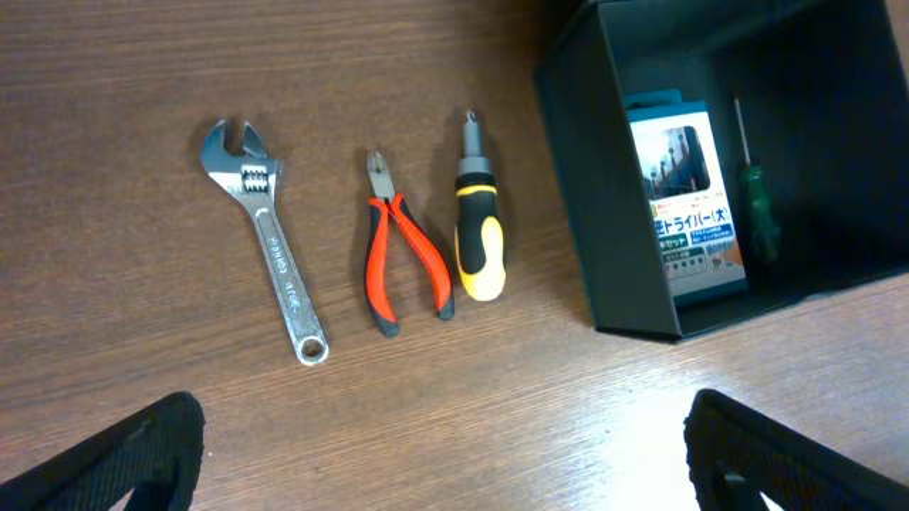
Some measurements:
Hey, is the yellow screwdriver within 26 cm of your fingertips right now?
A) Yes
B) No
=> A)
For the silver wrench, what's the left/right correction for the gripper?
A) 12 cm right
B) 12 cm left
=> B)
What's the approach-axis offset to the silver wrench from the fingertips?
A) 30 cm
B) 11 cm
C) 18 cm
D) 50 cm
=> C)
